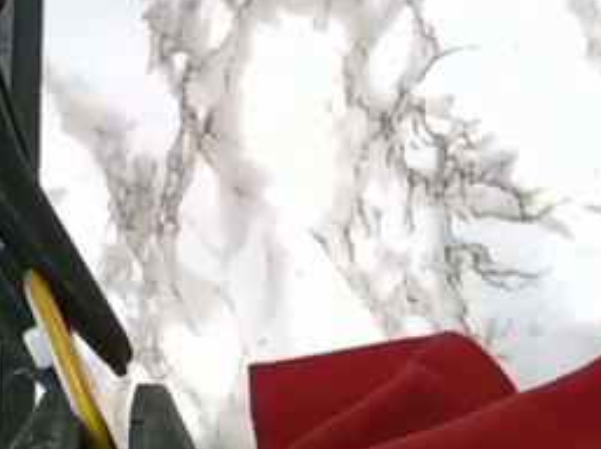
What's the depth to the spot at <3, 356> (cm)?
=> ~42.5 cm
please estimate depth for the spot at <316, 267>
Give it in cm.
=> ~37.7 cm
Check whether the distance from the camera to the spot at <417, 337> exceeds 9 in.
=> yes
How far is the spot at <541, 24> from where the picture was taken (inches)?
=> ~15.7 in
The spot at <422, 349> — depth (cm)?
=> ~33.3 cm
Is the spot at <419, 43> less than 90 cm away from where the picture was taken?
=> yes
